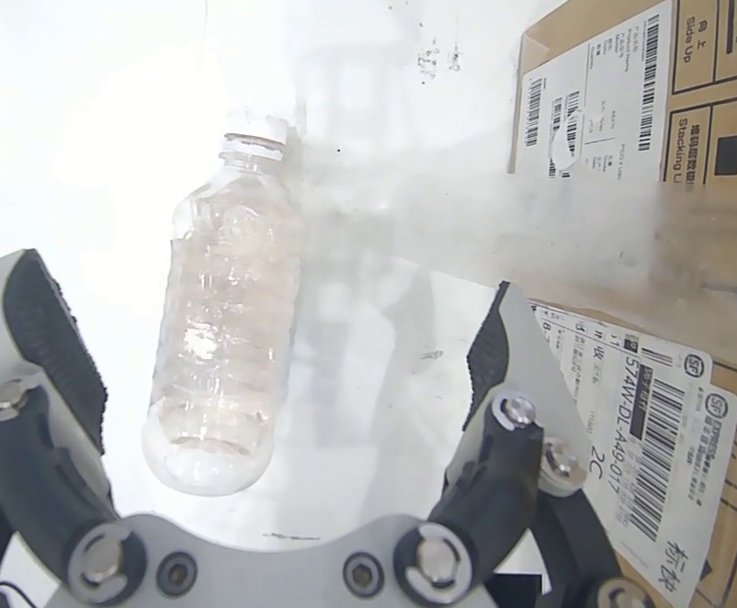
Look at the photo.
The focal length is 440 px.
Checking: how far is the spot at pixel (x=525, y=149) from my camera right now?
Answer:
23.9 cm.
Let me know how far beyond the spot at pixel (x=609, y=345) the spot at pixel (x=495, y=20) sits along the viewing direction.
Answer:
4.9 cm.
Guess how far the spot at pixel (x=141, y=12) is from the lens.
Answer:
19.5 cm.
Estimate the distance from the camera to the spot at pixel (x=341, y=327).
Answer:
25.9 cm.
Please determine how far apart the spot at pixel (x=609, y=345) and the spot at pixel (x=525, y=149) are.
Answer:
10.9 cm.
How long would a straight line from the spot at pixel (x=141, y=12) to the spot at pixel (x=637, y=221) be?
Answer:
24.4 cm.
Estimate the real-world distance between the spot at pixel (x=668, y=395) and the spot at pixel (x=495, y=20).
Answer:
19.8 cm.
